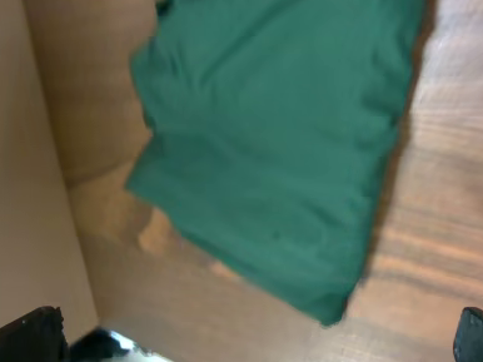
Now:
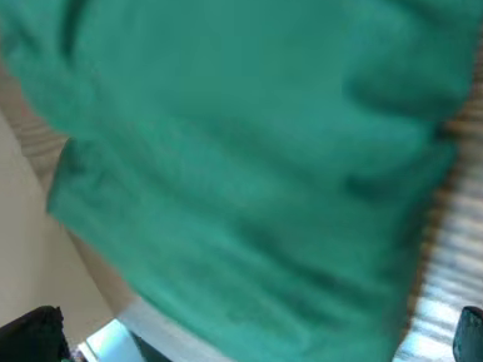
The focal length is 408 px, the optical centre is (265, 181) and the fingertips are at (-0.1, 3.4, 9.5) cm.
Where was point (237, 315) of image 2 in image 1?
[279, 233]
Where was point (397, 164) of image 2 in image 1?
[375, 134]
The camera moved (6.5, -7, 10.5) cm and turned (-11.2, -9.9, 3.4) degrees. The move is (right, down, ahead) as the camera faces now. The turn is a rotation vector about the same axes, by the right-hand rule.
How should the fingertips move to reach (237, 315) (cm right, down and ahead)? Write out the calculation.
Match in image 1: (279, 233)
Lens distortion: small
Corrected for the turn = (279, 233) rotated by (11.2, 9.9, -3.4) degrees = (351, 150)
Shift in y = 150 - 315 = -165 px
Pixels from centre = 150 - 181 = -31 px
Depth = (focal length · move down - pixels from centre · move ahead) / shift = (408 · (-7) - (-31) · 10.5) / (-165) = (-2856 - (-325.5)) / (-165) = -2530.5 / (-165) = 15.3 cm
Right of the camera = (x - centre x) · depth / focal length = (237 - 265) · 15.3 / 408 = -1.1 cm
Down from the camera = (y - centre y) · depth / focal length = (315 - 181) · 15.3 / 408 = 5.0 cm
Offset = (right, down, depth) - fingertips = (-1.1, 5.0, 15.3) - (-0.1, 3.4, 9.5) = (-1.0, 1.6, 5.8) cm
Between the fingers? no
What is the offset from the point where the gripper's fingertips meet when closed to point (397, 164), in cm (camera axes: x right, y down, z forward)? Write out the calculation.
Match in image 1: (375, 134)
Lens distortion: small
Corrected for the turn = (375, 134) rotated by (11.2, 9.9, -3.4) degrees = (457, 34)
Shift in y = 34 - 164 = -130 px
Pixels from centre = 34 - 181 = -147 px
Depth = (focal length · move down - pixels from centre · move ahead) / shift = (408 · (-7) - (-147) · 10.5) / (-130) = (-2856 - (-1543.5)) / (-130) = -1312.5 / (-130) = 10.1 cm
Right of the camera = (x - centre x) · depth / focal length = (397 - 265) · 10.1 / 408 = 3.3 cm
Down from the camera = (y - centre y) · depth / focal length = (164 - 181) · 10.1 / 408 = -0.4 cm
Offset = (right, down, depth) - fingertips = (3.3, -0.4, 10.1) - (-0.1, 3.4, 9.5) = (3.4, -3.8, 0.6) cm
Between the fingers? no
